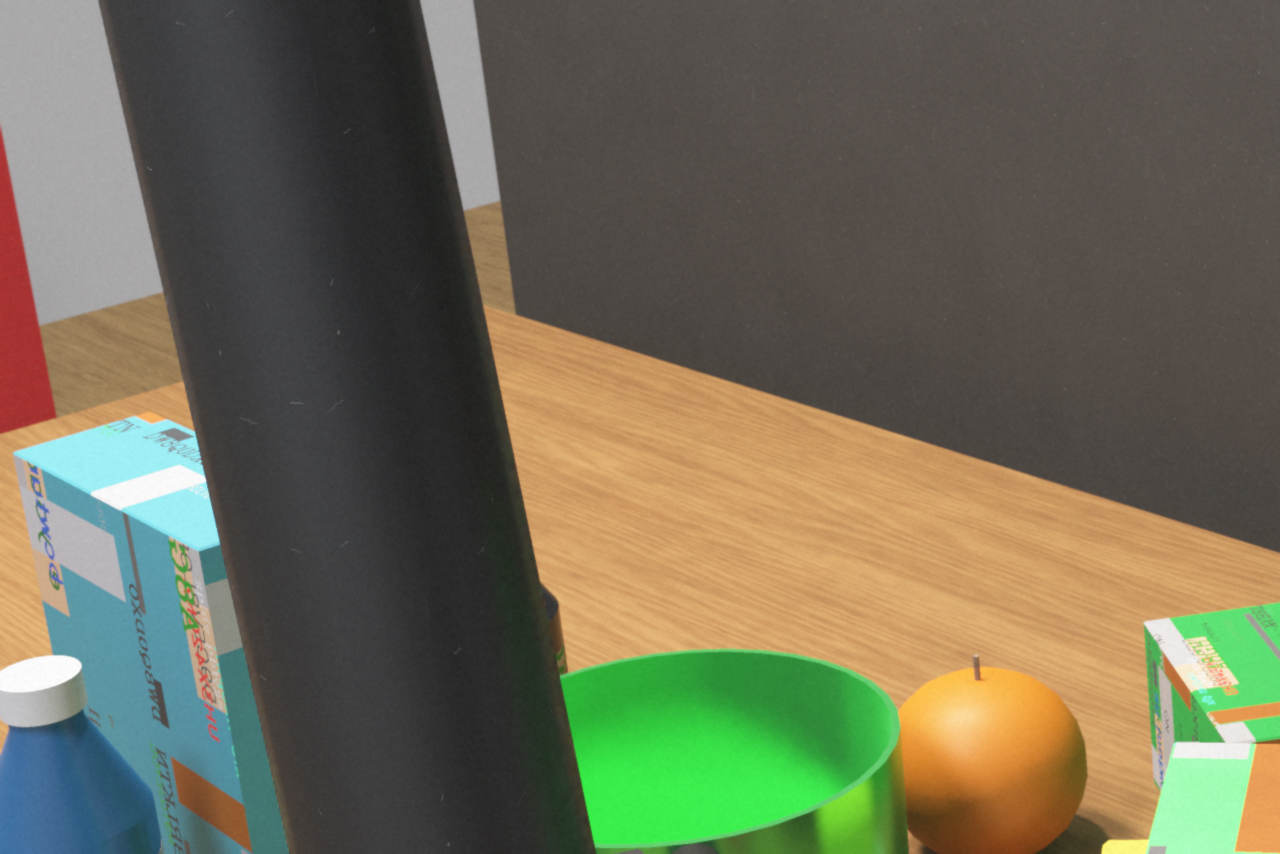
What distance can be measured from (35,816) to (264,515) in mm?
375

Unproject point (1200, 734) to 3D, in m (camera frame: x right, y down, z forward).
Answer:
(0.215, 0.118, 1.075)

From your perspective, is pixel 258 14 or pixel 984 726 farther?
pixel 984 726

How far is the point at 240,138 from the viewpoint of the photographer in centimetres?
59.9

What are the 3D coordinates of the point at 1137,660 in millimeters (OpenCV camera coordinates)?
(229, 108, 1292)

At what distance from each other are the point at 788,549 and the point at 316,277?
891 millimetres

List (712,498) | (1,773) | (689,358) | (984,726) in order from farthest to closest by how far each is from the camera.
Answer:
(689,358) > (712,498) > (984,726) > (1,773)

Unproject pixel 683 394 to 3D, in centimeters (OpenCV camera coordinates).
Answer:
(2.7, -2.0, 175.2)

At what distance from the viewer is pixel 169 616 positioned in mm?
1002

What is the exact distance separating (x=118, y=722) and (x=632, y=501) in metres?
0.541

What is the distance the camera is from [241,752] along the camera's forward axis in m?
0.987

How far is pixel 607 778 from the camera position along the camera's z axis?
3.701ft

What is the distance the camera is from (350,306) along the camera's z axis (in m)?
0.606

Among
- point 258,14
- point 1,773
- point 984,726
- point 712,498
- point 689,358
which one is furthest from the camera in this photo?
point 689,358

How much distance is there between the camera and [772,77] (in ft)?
5.642

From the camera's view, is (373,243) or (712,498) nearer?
(373,243)

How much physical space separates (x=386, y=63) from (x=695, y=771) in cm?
57.3

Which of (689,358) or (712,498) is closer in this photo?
(712,498)

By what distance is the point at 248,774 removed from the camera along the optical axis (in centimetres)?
99.1

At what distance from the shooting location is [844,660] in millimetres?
1331

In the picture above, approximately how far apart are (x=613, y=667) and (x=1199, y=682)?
0.229 m

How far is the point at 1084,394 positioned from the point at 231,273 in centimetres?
100.8

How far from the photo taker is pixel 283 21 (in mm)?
596
